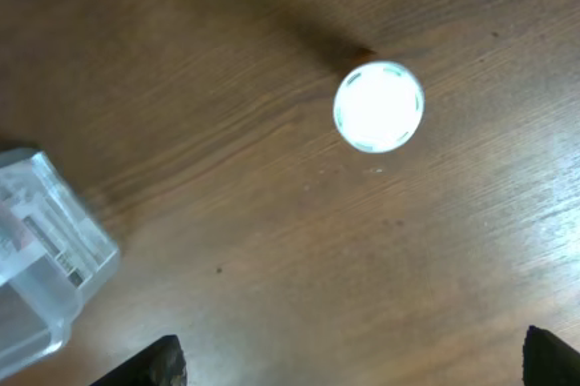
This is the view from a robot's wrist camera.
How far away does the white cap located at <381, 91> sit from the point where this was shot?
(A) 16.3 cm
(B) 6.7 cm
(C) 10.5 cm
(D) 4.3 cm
(A)
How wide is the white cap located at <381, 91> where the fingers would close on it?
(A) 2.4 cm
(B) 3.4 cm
(B)
